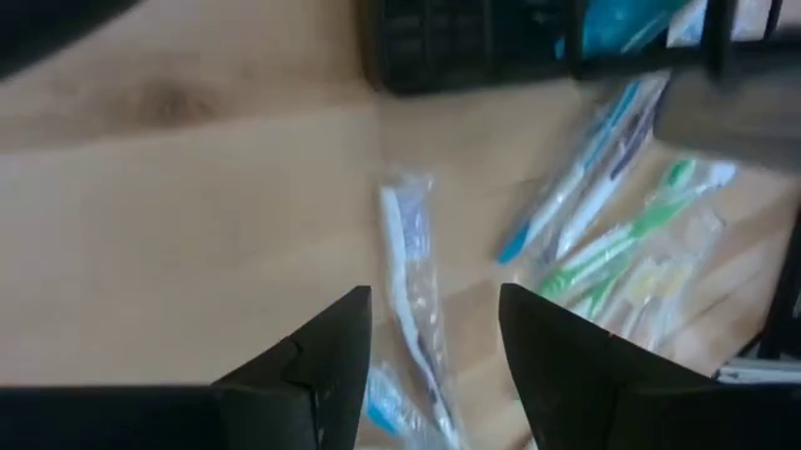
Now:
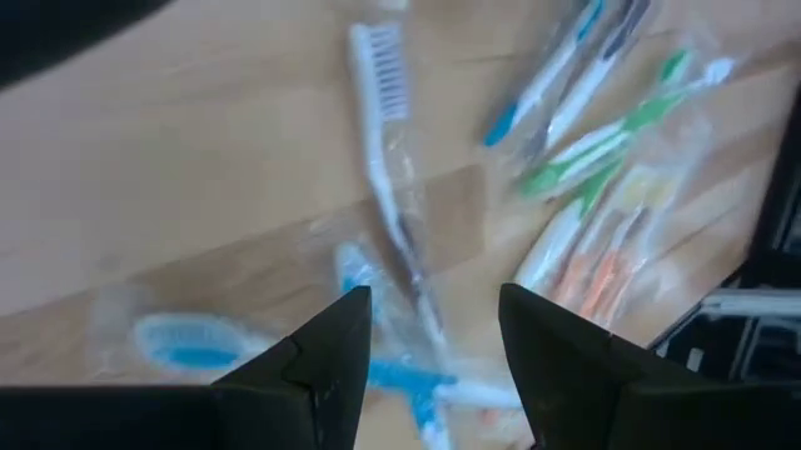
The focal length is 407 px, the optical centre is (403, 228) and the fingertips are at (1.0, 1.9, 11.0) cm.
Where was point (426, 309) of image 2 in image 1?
[441, 413]
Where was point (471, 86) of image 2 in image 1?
[488, 212]
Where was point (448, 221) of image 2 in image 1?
[463, 330]
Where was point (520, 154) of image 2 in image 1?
[532, 266]
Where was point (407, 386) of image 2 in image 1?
out of view
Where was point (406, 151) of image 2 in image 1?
[426, 278]
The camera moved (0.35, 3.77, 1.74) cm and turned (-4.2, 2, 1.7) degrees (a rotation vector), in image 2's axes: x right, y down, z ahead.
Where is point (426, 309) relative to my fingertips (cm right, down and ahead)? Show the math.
Match in image 1: (441, 413)
Lens distortion: small
Without the rotation = (441, 413) rotated by (4.2, -2, -1.7) degrees = (431, 377)
Shift in y = 377 - 309 = 68 px
Pixels from centre = 377 - 228 = 149 px
Depth = (focal length × move down - pixels from centre × move ahead) / shift = (407 × 3.77 - 149 × 1.74) / 68 = (1534.39 - 259.26) / 68 = 1275.13 / 68 = 18.8 cm
Right of the camera = (x - centre x) × depth / focal length = (426 - 403) × 18.8 / 407 = 1.1 cm
Down from the camera = (y - centre y) × depth / focal length = (309 - 228) × 18.8 / 407 = 3.7 cm
Offset = (right, down, depth) - fingertips = (1.1, 3.7, 18.8) - (1.0, 1.9, 11.0) = (0.1, 1.8, 7.8) cm
Between the fingers? no
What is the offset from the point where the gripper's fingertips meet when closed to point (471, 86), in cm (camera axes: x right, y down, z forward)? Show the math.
Match in image 1: (488, 212)
Lens distortion: small
Without the rotation = (488, 212) rotated by (4.2, -2, -1.7) degrees = (473, 180)
Shift in y = 180 - 86 = 94 px
Pixels from centre = 180 - 228 = -48 px
Depth = (focal length × move down - pixels from centre × move ahead) / shift = (407 × 3.77 - (-48) × 1.74) / 94 = (1534.39 - (-83.52)) / 94 = 1617.91 / 94 = 17.2 cm
Right of the camera = (x - centre x) × depth / focal length = (471 - 403) × 17.2 / 407 = 2.9 cm
Down from the camera = (y - centre y) × depth / focal length = (86 - 228) × 17.2 / 407 = -6.0 cm
Offset = (right, down, depth) - fingertips = (2.9, -6.0, 17.2) - (1.0, 1.9, 11.0) = (1.9, -7.9, 6.2) cm
Between the fingers? no
